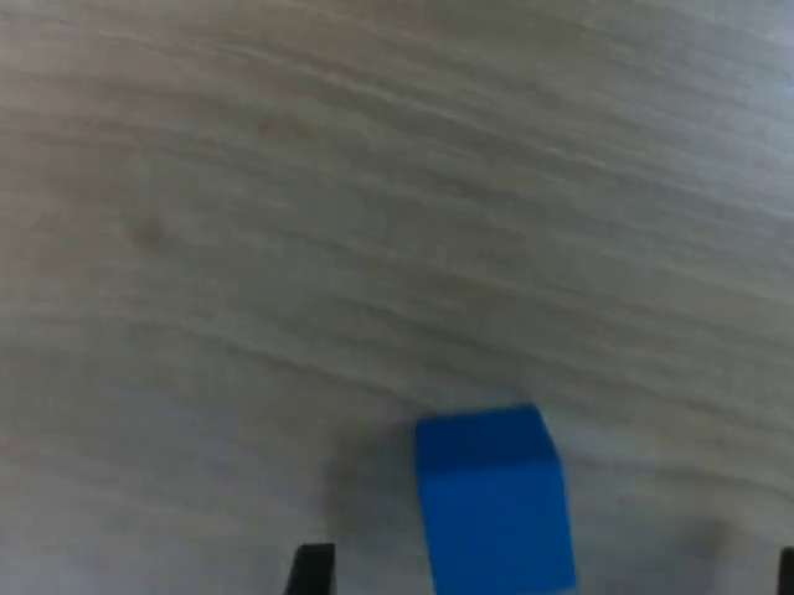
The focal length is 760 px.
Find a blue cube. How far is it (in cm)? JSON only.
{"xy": [489, 467], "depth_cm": 13.2}
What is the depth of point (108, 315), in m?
0.15
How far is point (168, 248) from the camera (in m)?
0.15
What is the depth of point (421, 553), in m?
0.16
